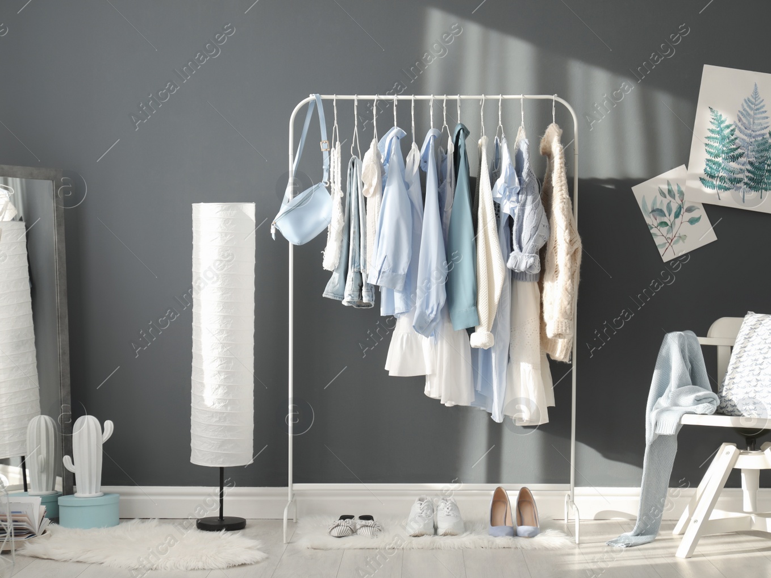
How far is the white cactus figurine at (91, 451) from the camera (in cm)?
295.9
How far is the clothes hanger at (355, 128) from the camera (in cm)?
313.9
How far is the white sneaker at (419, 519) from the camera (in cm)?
286.1
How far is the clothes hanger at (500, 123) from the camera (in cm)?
312.3
